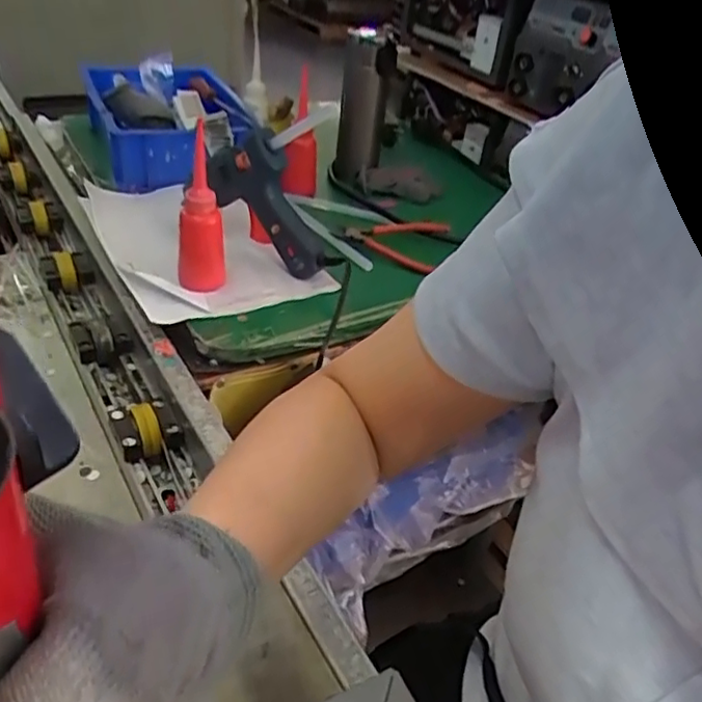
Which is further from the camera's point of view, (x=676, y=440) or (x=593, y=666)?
(x=593, y=666)

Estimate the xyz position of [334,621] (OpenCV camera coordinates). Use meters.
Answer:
(-0.010, 0.172, 0.404)

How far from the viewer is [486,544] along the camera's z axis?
1317 millimetres

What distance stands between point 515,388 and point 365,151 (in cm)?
69.8

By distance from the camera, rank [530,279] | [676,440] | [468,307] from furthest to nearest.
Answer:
[468,307], [530,279], [676,440]

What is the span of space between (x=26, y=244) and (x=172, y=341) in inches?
14.97

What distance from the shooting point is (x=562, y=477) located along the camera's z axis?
269 mm

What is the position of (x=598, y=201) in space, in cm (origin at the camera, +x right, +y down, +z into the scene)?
(8.9, -5.3, 22.9)

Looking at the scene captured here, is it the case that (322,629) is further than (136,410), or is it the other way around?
(136,410)

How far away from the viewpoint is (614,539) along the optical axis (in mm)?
232

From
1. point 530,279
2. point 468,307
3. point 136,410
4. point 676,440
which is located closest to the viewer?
point 676,440

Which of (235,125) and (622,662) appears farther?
(235,125)

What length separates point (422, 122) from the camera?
1.129 m

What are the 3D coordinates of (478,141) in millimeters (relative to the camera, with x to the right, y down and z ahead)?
(239, -393, 1196)

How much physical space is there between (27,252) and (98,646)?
0.860 m

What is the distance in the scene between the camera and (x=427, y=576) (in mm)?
1320

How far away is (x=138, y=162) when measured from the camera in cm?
81.3

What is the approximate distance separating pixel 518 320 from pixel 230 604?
0.547 ft

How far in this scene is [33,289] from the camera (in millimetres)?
814

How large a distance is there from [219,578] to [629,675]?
15.9cm

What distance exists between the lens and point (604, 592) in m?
0.241

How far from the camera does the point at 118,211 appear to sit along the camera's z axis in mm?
786

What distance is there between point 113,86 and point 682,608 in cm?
98.7
